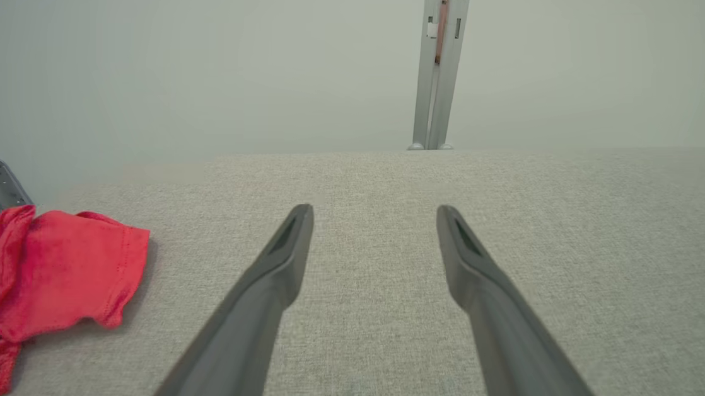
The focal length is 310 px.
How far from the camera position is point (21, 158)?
71.1 cm

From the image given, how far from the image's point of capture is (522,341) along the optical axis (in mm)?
59

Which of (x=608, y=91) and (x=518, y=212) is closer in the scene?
(x=518, y=212)

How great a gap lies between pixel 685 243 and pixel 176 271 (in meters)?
0.415

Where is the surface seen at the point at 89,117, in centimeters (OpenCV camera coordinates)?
(-57.0, -17.5, 66.4)

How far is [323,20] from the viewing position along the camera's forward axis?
1.875 ft

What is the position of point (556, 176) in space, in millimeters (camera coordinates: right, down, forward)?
(229, -24, 335)

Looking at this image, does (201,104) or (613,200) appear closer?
(613,200)

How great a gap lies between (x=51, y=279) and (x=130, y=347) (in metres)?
0.083

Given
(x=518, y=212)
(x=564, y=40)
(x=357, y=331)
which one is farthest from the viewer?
(x=564, y=40)

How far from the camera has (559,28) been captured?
0.570 metres

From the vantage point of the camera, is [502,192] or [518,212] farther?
[502,192]

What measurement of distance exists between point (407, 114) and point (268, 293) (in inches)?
25.80

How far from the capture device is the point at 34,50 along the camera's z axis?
0.583 m

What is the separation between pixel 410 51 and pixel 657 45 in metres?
0.517

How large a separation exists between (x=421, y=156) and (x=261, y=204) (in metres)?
0.207

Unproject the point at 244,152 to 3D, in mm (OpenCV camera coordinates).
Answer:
(-250, -106, 719)

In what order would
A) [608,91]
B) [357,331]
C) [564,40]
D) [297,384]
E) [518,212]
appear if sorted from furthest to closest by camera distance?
[608,91]
[564,40]
[518,212]
[357,331]
[297,384]

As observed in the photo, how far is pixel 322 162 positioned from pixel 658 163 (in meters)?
0.432

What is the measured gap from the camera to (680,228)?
0.255 meters

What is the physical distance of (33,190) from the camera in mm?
760

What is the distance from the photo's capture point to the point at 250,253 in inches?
9.62

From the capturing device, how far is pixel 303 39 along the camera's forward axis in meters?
0.589
